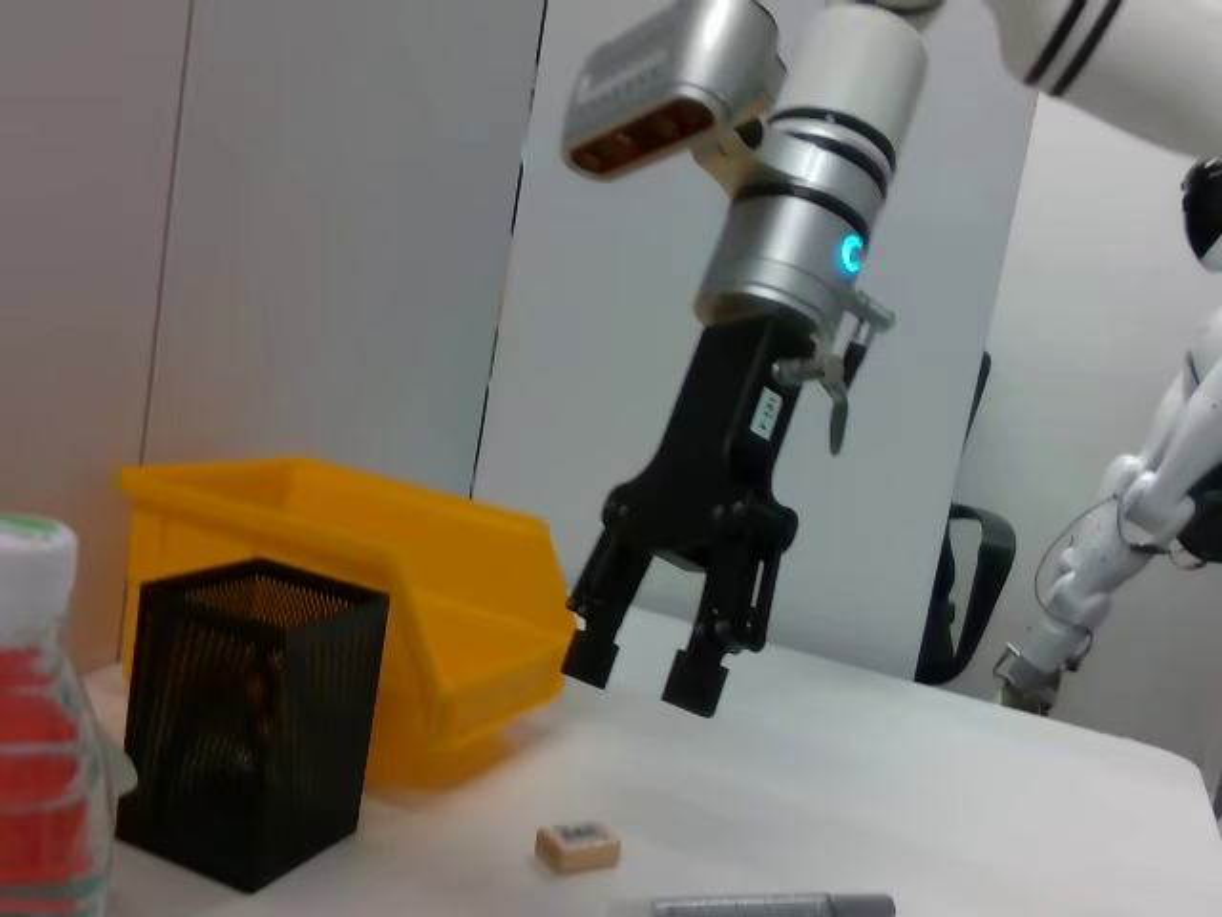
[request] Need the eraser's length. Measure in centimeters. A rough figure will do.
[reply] 4 centimetres.
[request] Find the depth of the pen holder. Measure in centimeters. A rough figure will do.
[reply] 45 centimetres.
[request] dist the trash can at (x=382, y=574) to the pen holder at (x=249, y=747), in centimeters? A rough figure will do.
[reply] 11 centimetres.
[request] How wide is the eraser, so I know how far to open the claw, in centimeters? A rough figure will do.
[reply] 2 centimetres.
